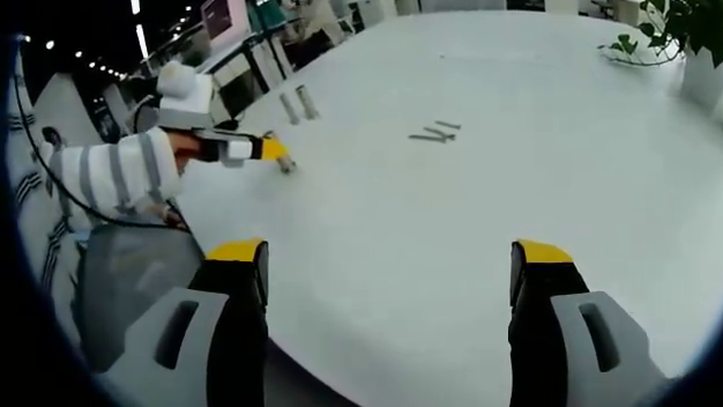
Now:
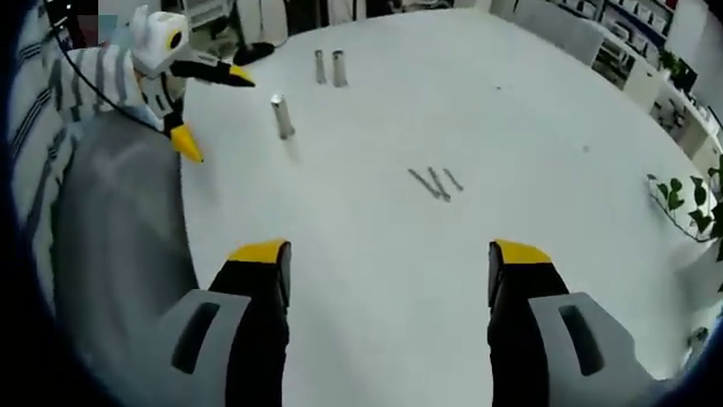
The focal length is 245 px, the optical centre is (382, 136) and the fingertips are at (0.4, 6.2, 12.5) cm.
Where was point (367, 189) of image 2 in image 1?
[384, 165]
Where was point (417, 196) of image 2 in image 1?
[427, 149]
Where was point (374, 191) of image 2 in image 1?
[391, 164]
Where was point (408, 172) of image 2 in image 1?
[410, 138]
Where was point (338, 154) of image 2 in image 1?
[344, 158]
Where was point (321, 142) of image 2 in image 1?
[323, 159]
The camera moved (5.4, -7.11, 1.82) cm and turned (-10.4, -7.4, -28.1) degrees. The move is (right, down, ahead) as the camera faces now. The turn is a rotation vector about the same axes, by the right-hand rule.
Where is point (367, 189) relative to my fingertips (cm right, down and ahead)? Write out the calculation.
In image 1: (384, 165)
Lens distortion: small
Without the rotation = (384, 165) rotated by (10.4, 7.4, 28.1) degrees = (411, 127)
Disparity in y = 127 - 189 = -62 px
Pixels from centre = 127 - 136 = -9 px
Depth = (focal length · move down - pixels from centre · move ahead) / disparity = (245 · (-7.11) - (-9) · 1.82) / (-62) = (-1741.95 - (-16.38)) / (-62) = -1725.57 / (-62) = 27.8 cm
Right of the camera = (x - centre x) · depth / focal length = (367 - 382) · 27.8 / 245 = -1.7 cm
Down from the camera = (y - centre y) · depth / focal length = (189 - 136) · 27.8 / 245 = 6.0 cm
From the fingertips = (right, down, depth) - fingertips = (-1.7, 6.0, 27.8) - (0.4, 6.2, 12.5) = (-2.1, -0.2, 15.3) cm
Would closing now pinch that exact spot? no
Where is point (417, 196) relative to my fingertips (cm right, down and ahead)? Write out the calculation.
In image 1: (427, 149)
Lens distortion: small
Without the rotation = (427, 149) rotated by (10.4, 7.4, 28.1) degrees = (458, 134)
Disparity in y = 134 - 196 = -62 px
Pixels from centre = 134 - 136 = -2 px
Depth = (focal length · move down - pixels from centre · move ahead) / disparity = (245 · (-7.11) - (-2) · 1.82) / (-62) = (-1741.95 - (-3.64)) / (-62) = -1738.31 / (-62) = 28.0 cm
Right of the camera ≈ 4.2 cm
Down from the camera ≈ 7.1 cm
From the fingertips = (right, down, depth) - fingertips = (4.2, 7.1, 28.0) - (0.4, 6.2, 12.5) = (3.8, 0.9, 15.5) cm
Would closing now pinch that exact spot? no
